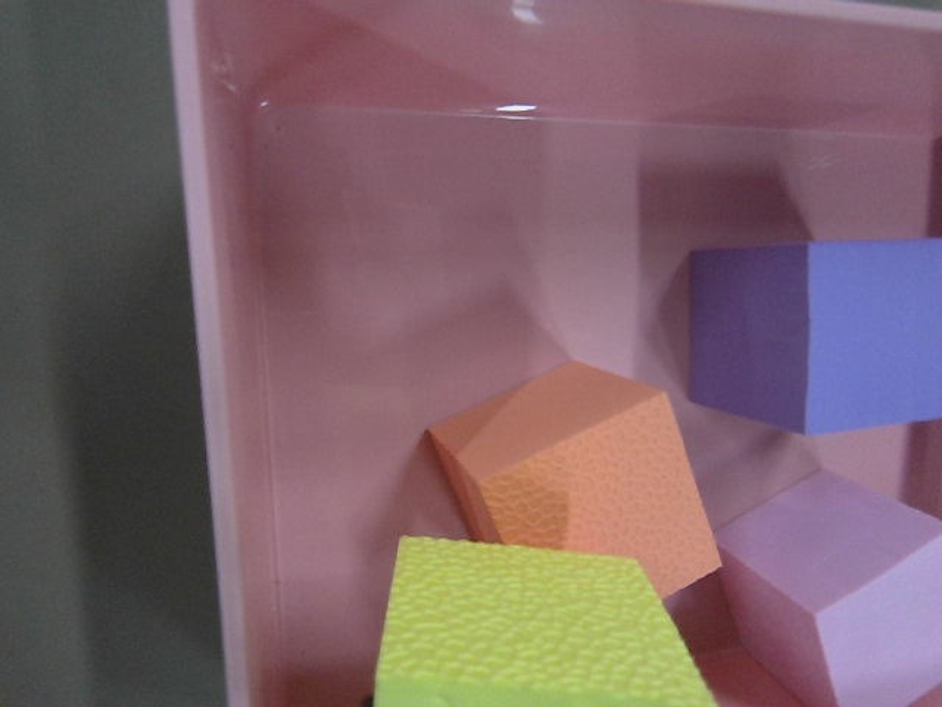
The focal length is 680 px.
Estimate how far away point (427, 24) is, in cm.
15.2
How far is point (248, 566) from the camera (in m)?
0.15
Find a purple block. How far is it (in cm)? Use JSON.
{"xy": [816, 338], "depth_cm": 21.3}
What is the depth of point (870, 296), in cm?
21.6
